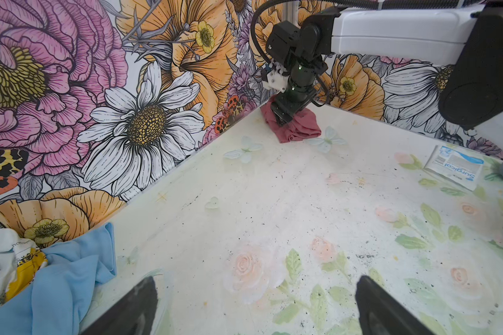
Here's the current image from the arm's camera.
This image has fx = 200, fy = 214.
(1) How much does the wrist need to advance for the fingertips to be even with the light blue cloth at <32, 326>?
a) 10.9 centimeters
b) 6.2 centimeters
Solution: a) 10.9 centimeters
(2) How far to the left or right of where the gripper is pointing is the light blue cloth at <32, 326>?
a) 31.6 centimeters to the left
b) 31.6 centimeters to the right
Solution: a) 31.6 centimeters to the left
